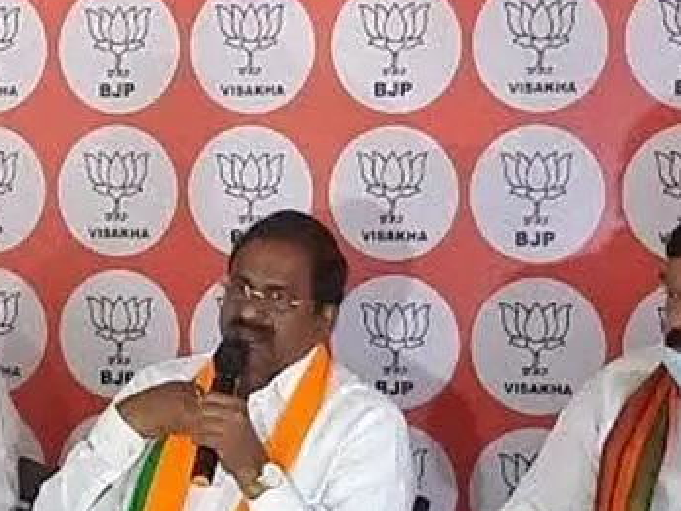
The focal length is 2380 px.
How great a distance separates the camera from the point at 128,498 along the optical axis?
4339mm

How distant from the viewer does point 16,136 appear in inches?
201

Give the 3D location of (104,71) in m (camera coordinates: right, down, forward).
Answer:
(-0.50, -0.39, 5.04)

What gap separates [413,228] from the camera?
192 inches

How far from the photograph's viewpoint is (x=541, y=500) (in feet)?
13.9

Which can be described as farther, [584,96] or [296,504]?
[584,96]

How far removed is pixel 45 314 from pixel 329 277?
99 cm

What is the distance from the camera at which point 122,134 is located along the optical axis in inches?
198

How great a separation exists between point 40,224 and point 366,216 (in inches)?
28.8

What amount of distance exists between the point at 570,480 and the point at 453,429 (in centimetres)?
67

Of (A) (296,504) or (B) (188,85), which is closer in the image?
(A) (296,504)

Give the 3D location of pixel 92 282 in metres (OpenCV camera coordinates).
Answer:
(-0.53, 0.06, 5.08)

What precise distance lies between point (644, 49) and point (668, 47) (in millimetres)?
45

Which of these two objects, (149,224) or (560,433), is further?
(149,224)

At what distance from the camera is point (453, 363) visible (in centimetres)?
485

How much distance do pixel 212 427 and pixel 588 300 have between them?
3.37 feet

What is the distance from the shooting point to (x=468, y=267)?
4837 mm

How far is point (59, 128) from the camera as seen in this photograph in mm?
5078

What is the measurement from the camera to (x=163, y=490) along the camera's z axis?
4.30 metres

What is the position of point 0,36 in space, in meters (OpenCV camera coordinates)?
(-0.73, -0.47, 5.11)

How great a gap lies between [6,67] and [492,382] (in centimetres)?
126
